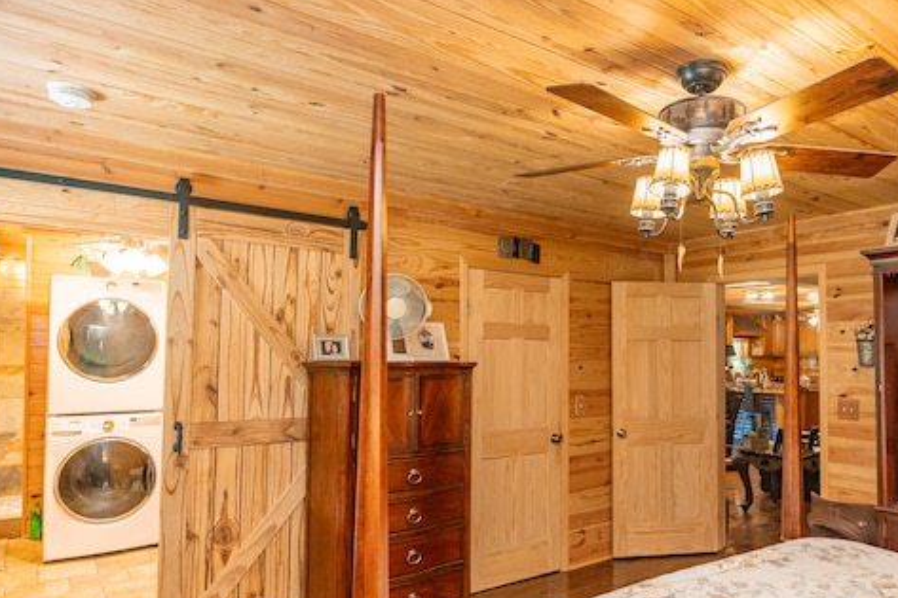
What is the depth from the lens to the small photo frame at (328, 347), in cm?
328.9
